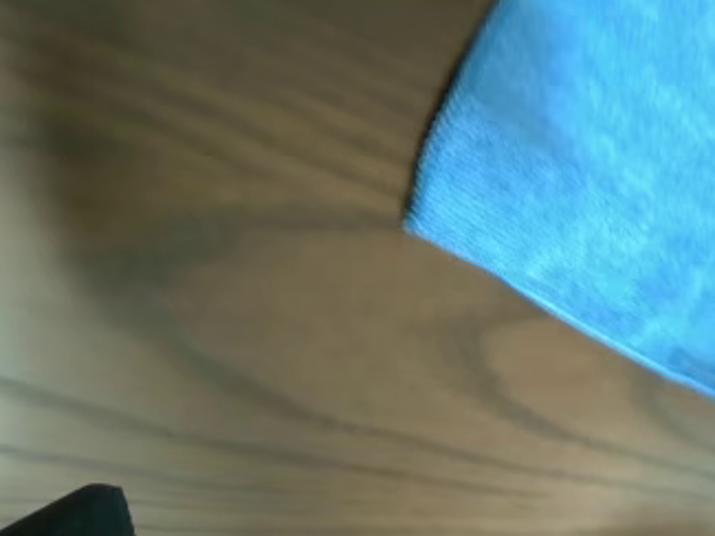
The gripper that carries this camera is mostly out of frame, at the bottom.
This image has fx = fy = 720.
**Question:** From the wrist camera view, is the cloth at (709, 128) on the gripper's left side? Format: JSON
**Answer:** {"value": false}

**Question:** Moving forward 30 centimetres along where it's aimed, does the hand stay short of the cloth at (709, 128)? Format: JSON
**Answer:** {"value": false}

